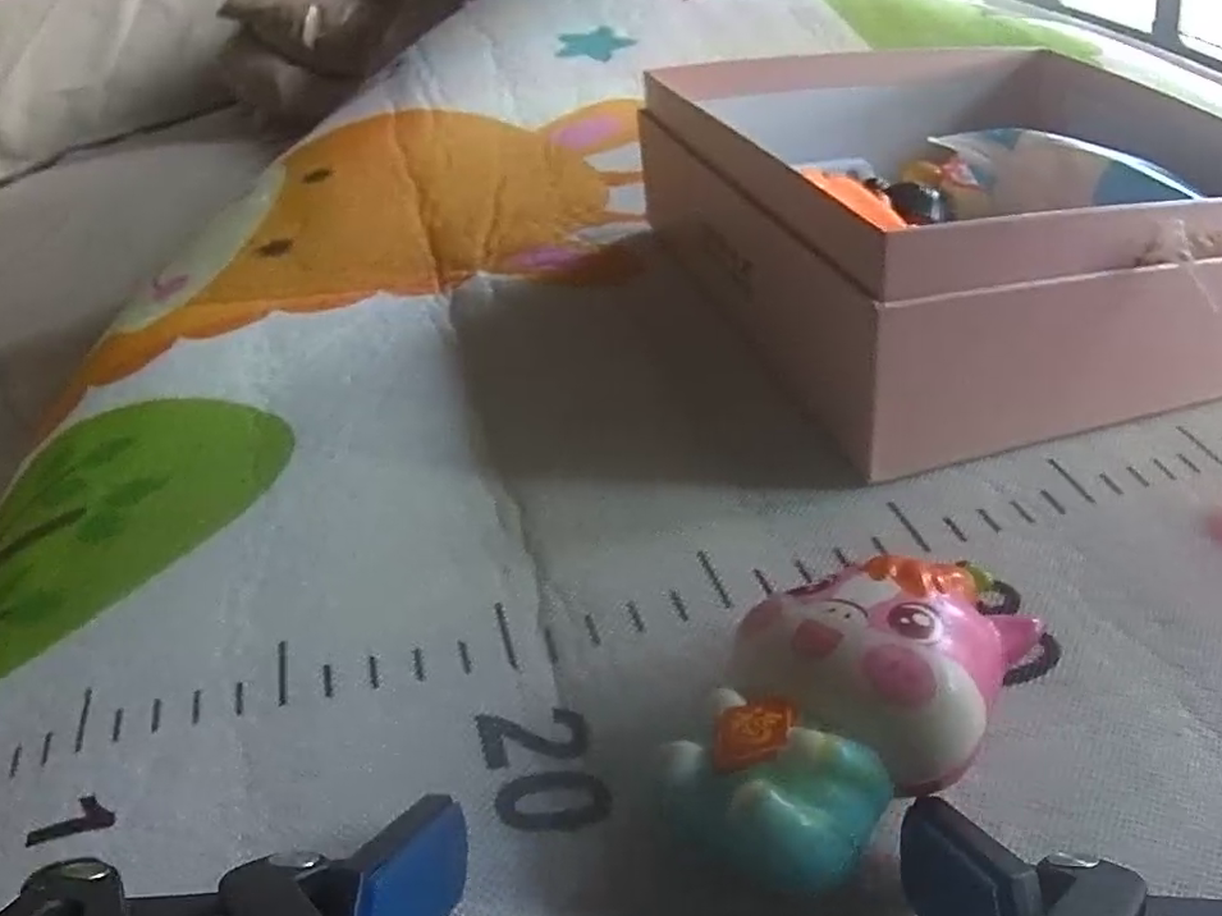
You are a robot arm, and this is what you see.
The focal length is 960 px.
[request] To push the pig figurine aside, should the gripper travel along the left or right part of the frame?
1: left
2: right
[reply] 2: right
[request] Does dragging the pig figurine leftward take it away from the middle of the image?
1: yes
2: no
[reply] 2: no
